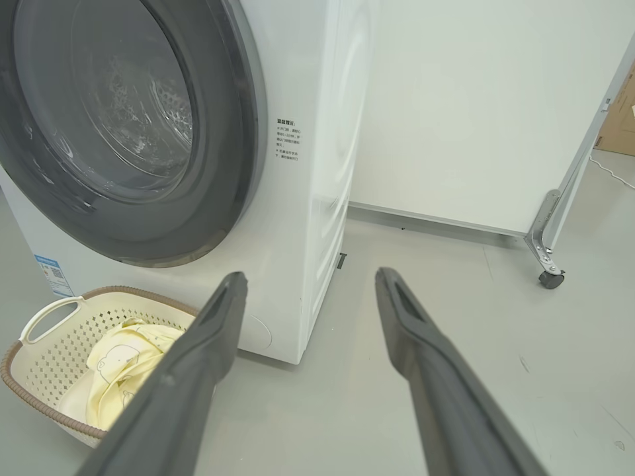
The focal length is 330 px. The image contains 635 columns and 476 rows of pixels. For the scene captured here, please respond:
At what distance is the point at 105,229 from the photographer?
500mm

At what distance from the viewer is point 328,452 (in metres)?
0.515

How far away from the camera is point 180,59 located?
1.166ft

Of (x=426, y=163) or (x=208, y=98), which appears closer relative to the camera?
(x=208, y=98)

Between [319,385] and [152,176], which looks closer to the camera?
[152,176]

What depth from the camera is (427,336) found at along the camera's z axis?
0.085m

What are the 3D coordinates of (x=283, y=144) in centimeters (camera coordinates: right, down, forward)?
(-4.1, -11.0, 39.0)

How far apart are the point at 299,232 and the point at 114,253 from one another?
12.09 inches

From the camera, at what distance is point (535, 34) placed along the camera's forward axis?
0.785 metres

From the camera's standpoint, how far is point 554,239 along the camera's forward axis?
3.457ft

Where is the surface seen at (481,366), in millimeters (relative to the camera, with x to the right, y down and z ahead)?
(335, 264, 680)

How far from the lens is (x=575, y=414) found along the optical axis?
0.604m

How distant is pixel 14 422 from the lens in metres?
0.507

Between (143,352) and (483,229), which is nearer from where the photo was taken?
(143,352)

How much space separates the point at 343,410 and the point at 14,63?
0.730m

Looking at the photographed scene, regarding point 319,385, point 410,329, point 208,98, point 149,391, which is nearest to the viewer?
point 149,391

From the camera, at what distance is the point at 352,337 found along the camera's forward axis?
0.716 m

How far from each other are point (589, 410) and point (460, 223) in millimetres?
598

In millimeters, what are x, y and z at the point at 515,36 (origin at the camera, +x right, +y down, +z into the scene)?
(484, -492, 797)

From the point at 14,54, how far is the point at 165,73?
222 mm

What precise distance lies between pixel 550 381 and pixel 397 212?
0.613 meters

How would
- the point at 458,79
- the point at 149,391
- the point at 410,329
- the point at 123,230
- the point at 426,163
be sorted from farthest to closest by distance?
the point at 426,163, the point at 458,79, the point at 123,230, the point at 410,329, the point at 149,391

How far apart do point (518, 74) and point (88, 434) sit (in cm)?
112.1
